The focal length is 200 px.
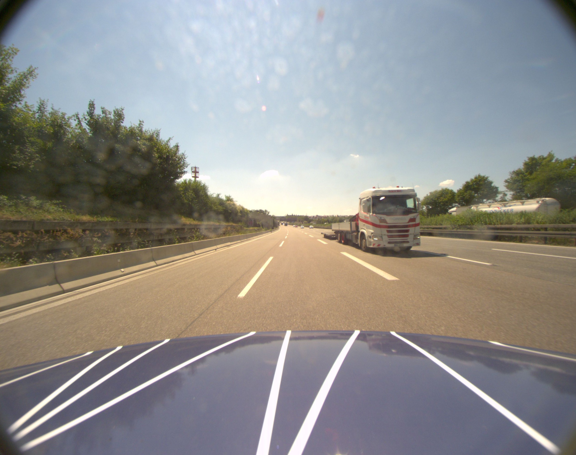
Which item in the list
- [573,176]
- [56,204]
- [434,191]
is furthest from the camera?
[434,191]

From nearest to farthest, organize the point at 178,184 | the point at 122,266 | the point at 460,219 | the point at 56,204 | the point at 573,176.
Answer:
the point at 122,266 → the point at 56,204 → the point at 178,184 → the point at 460,219 → the point at 573,176

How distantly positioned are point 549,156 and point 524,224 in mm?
33096

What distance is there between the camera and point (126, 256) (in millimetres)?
7486

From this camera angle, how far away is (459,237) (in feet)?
62.5

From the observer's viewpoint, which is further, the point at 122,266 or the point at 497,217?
the point at 497,217

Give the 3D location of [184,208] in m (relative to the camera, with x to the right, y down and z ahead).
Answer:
(-8.78, -1.78, 17.04)

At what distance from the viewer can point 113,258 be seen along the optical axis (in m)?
6.93

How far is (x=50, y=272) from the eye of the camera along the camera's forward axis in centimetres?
516

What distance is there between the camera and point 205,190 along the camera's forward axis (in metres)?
20.8

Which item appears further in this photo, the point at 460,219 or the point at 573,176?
the point at 573,176

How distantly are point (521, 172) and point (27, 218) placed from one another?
55.9m

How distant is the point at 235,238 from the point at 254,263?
12.2 meters

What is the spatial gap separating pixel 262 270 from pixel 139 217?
8.31m

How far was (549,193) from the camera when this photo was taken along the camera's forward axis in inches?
1217

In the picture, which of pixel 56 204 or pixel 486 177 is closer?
pixel 56 204

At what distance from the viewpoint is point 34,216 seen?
6.34m

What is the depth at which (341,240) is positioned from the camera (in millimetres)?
17920

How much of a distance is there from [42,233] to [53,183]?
11.0ft

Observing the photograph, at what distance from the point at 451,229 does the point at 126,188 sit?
25.3 metres

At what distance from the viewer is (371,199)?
485 inches

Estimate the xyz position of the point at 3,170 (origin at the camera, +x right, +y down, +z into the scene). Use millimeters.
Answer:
(-9313, -1918, 6582)

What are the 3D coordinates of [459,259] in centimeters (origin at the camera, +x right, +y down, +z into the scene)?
(745, 128, 884)
